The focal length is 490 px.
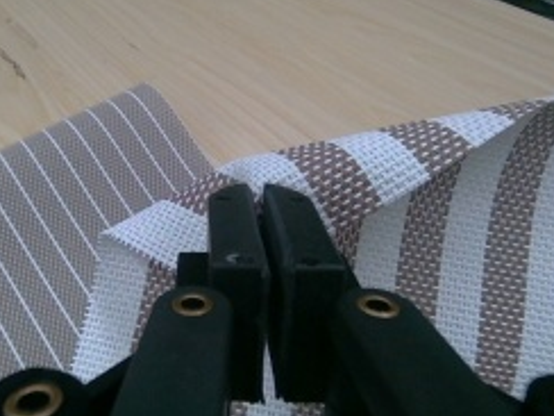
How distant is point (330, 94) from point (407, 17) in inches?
4.63

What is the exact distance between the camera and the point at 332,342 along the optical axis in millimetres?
74

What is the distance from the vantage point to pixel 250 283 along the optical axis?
0.258 ft

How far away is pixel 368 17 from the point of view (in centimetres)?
39.0

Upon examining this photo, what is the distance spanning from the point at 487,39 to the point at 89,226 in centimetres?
30.7

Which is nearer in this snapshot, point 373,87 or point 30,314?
point 30,314

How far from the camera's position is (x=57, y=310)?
0.696 ft

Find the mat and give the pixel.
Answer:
[418,178]

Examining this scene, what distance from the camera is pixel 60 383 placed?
0.189ft

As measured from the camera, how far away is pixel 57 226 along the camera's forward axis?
227 mm

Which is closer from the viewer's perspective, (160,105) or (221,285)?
(221,285)

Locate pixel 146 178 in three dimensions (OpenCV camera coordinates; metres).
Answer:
(-0.067, -0.015, 0.247)

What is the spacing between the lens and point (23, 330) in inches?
8.07

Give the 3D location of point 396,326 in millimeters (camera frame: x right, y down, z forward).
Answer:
(16, 16, 70)

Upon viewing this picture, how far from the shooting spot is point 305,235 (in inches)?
3.43

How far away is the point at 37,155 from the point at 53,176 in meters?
0.014

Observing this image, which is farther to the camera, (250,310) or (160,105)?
(160,105)

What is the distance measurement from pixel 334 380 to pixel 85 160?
7.84 inches
